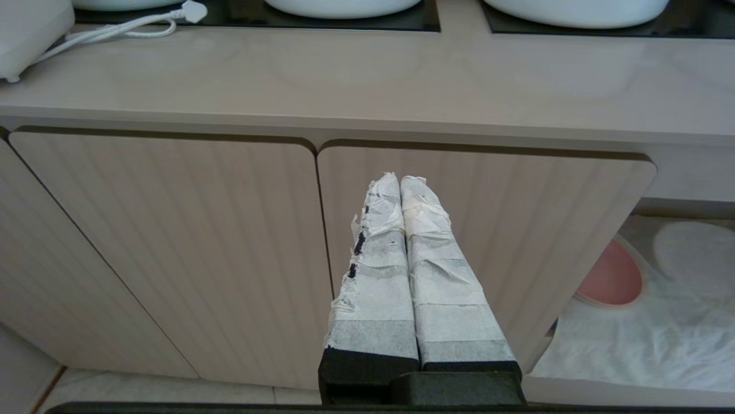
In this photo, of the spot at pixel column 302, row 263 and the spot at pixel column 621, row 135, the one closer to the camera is the spot at pixel column 621, row 135.
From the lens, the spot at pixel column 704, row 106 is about 44 cm away.
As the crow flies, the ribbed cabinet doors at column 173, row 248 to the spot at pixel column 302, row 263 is 22 cm.
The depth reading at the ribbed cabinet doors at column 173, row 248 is 62 cm.
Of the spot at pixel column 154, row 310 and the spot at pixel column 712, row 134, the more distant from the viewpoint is the spot at pixel column 154, row 310.
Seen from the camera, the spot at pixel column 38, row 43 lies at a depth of 52 cm.
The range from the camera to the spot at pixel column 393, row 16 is 66 cm.
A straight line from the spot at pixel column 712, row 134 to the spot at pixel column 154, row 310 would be 96 cm long.
